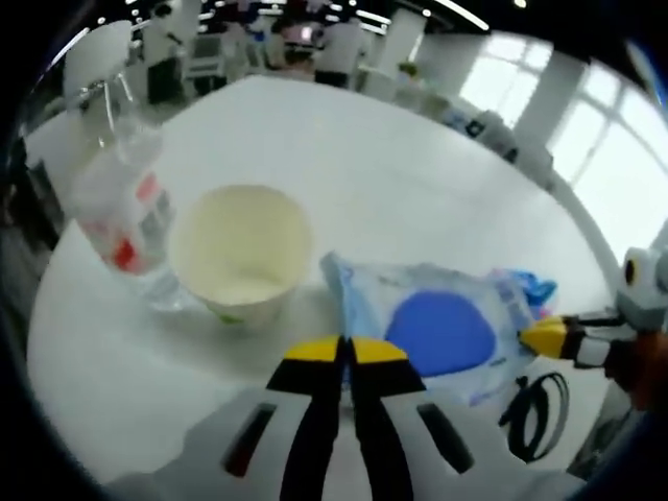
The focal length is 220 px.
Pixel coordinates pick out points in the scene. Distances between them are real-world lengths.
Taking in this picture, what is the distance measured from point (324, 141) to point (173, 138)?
0.257 metres

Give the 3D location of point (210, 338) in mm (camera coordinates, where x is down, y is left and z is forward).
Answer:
(64, 90, 123)

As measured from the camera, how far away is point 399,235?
0.785ft

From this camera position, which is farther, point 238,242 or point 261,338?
point 261,338

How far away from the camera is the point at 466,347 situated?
0.449 feet

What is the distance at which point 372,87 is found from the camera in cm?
221.5

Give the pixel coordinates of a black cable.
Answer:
[537,414]

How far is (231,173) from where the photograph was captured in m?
0.230

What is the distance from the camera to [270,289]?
8.4cm

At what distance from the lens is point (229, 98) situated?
1.307ft

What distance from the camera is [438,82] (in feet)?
9.859

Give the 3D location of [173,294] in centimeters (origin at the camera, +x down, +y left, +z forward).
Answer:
(3.5, 12.0, 12.2)

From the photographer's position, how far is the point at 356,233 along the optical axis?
0.223 meters

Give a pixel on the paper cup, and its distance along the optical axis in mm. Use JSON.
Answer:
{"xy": [243, 251], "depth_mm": 93}

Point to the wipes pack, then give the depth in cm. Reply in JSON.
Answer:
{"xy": [436, 329], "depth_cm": 14.1}

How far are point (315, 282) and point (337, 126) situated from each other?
0.344 meters

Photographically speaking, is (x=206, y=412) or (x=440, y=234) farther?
(x=440, y=234)

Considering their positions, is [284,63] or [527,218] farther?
[284,63]

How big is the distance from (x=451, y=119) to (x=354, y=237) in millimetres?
2856

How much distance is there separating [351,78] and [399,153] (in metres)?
2.316

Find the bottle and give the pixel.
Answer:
(117, 205)
